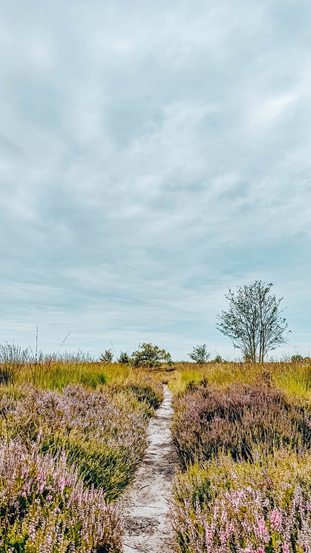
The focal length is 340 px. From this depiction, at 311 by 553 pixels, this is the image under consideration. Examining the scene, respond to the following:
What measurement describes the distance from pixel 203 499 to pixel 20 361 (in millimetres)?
10538

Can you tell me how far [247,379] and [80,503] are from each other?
1015 cm

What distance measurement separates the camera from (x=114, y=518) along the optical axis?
9.32 ft

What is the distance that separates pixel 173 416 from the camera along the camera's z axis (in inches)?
306

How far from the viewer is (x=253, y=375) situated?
41.3ft

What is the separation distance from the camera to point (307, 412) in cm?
621

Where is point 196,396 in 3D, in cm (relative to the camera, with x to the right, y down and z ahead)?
(99, 287, 812)

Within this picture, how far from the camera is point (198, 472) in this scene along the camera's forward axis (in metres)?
3.81

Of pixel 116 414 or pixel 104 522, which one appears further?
pixel 116 414

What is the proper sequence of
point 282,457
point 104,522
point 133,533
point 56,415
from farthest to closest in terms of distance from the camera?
point 56,415 > point 282,457 > point 133,533 > point 104,522

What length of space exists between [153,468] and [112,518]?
256cm

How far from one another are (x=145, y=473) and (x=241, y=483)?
7.60 feet

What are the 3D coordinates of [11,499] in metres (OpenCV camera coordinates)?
(-1.17, 1.80, 2.74)

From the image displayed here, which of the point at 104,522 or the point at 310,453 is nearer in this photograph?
the point at 104,522

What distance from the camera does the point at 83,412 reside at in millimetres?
6047

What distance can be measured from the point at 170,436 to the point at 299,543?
15.5 feet

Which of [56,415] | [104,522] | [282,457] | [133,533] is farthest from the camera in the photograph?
[56,415]

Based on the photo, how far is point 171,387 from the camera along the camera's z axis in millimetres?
16219

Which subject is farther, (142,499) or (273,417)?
(273,417)

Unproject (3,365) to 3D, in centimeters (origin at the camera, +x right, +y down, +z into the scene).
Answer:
(-531, 309, 1179)

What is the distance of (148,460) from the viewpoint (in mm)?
5535

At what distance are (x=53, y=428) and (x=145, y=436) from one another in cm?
244

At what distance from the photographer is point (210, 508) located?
120 inches
